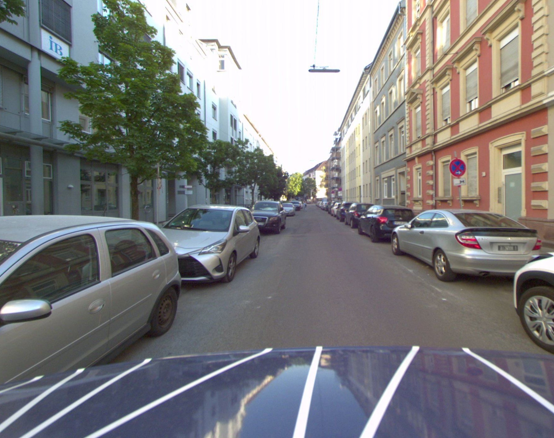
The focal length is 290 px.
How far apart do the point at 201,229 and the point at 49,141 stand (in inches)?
352

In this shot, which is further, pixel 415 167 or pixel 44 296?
pixel 415 167

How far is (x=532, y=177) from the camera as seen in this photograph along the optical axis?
7477 mm

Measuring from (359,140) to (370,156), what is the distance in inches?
308

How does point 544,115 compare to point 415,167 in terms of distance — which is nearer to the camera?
point 544,115

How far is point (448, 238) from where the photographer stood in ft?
16.4

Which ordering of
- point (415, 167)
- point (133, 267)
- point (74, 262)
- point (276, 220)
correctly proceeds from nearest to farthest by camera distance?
point (74, 262) < point (133, 267) < point (276, 220) < point (415, 167)

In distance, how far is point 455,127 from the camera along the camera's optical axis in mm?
11798

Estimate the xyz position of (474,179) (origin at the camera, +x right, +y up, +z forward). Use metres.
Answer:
(8.39, 1.66, 10.81)

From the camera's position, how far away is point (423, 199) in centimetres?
1541

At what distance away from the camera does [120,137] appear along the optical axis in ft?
32.2

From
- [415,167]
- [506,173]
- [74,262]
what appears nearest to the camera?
[74,262]

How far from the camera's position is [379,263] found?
293 inches

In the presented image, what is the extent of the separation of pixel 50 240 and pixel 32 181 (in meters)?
10.0

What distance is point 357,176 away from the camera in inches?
1512

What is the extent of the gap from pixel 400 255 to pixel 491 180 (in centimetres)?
552

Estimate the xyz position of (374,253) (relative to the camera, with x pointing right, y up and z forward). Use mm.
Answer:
(3209, -1101, 8861)

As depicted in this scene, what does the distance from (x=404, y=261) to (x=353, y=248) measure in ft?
8.05

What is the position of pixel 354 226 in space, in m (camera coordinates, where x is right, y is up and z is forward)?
(4.59, -0.46, 15.93)

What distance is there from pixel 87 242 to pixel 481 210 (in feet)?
39.9

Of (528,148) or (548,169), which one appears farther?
(528,148)

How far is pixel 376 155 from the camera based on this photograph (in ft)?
89.8

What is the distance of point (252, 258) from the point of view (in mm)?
8187
